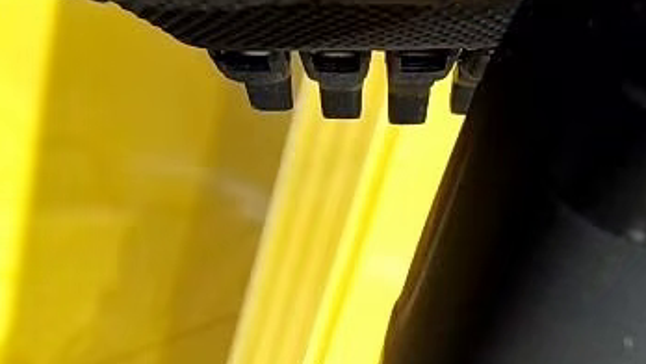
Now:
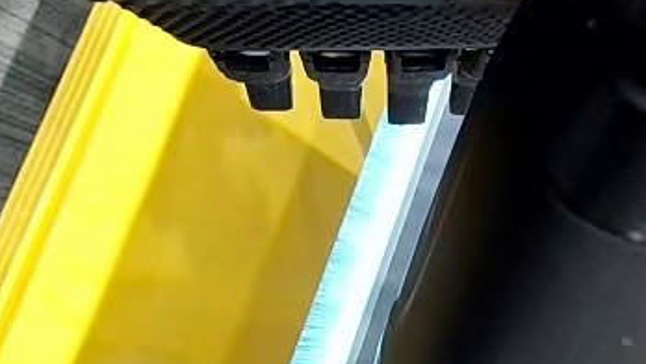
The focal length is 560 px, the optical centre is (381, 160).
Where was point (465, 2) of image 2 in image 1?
on the gripper
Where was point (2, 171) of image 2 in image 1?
out of view
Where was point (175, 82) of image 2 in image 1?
out of view
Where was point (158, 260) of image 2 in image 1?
out of view
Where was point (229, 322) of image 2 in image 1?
hidden
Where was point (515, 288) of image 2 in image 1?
on the gripper
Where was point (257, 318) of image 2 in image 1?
hidden
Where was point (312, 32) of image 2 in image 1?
on the gripper
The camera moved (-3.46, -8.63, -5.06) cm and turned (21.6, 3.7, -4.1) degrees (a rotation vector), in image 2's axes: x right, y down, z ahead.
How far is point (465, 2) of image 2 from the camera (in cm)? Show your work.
Same point in image 1: it moves with the camera, so can't triangulate
Depth ≈ 8.4 cm
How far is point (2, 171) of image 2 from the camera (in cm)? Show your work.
Same point in image 1: out of view, so can't triangulate
Depth ≈ 63.8 cm
